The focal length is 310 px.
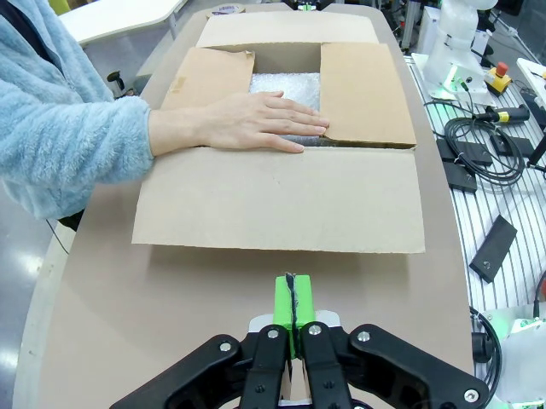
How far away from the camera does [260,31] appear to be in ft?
1.710

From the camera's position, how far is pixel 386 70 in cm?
43.1

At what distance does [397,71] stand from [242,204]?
0.503 m

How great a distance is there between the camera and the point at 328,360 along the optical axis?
0.290ft

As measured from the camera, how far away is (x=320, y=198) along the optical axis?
0.330 meters

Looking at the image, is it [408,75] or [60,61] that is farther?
[408,75]

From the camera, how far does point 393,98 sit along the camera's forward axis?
15.67 inches

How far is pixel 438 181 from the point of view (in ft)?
1.444

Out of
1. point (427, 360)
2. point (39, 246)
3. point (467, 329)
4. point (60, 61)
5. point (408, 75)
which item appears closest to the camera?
point (427, 360)

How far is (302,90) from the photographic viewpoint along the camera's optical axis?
47.0cm

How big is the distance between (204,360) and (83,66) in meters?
0.619

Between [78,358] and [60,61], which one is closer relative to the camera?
[78,358]

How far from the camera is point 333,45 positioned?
480mm

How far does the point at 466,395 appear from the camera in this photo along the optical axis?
6.3 cm

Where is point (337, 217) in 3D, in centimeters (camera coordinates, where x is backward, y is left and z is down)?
(-31.9, -6.9, 1.0)

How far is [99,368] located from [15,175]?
0.279 metres

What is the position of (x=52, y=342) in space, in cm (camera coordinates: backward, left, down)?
(-34.6, 32.5, 20.0)

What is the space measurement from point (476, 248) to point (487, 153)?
0.870 feet

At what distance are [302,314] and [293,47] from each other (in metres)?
0.507

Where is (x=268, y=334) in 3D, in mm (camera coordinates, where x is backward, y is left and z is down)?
(-104, 1, 45)

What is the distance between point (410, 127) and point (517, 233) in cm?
42.4

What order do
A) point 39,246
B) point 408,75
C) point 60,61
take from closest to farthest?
point 60,61
point 408,75
point 39,246
